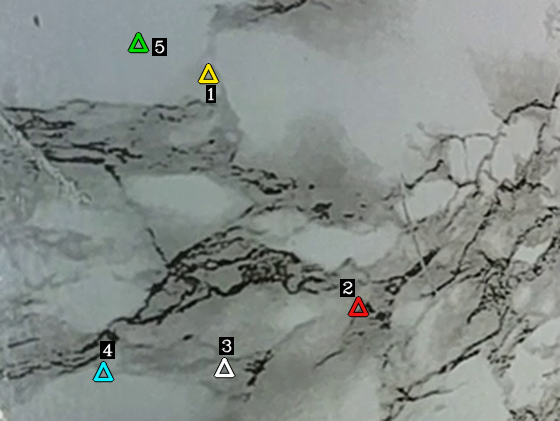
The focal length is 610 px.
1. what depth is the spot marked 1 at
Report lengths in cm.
11.8
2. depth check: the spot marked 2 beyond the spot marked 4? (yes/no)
Yes
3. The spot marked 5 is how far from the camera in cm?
11.0
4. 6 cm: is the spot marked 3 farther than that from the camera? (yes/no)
Yes
